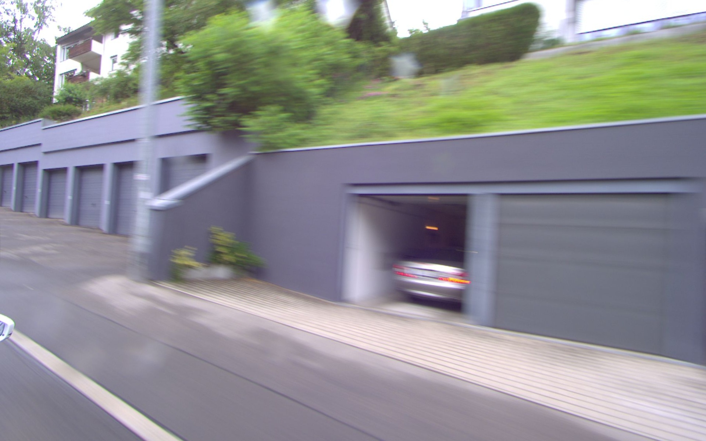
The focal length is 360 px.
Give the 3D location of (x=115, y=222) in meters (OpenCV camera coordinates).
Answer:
(-8.83, -0.27, 13.39)

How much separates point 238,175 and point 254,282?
249 centimetres

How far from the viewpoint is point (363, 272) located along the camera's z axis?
8.56m

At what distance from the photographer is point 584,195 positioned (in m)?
5.70

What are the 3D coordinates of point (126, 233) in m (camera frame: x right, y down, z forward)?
(-8.21, 0.10, 13.06)

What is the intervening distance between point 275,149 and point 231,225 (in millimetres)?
2053

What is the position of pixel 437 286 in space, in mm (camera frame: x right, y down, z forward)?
(1674, 1087, 7314)

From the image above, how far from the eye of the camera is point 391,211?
9.84m

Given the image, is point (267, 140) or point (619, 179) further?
point (267, 140)

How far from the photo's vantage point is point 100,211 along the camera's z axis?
553 inches

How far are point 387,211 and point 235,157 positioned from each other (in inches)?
171

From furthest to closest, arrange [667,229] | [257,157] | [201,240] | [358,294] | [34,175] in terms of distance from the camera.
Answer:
1. [34,175]
2. [257,157]
3. [358,294]
4. [201,240]
5. [667,229]

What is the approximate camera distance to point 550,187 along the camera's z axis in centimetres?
587

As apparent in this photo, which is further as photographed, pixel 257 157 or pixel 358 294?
pixel 257 157

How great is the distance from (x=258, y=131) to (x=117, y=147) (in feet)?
25.2

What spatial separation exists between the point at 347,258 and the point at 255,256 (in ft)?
7.48

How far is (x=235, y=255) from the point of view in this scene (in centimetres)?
822

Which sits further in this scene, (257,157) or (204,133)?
(204,133)

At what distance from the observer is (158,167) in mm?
11738

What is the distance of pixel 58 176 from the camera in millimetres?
16079

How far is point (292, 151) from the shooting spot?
27.8 ft

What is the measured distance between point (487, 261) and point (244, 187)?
5849mm

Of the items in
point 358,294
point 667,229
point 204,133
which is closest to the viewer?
point 667,229
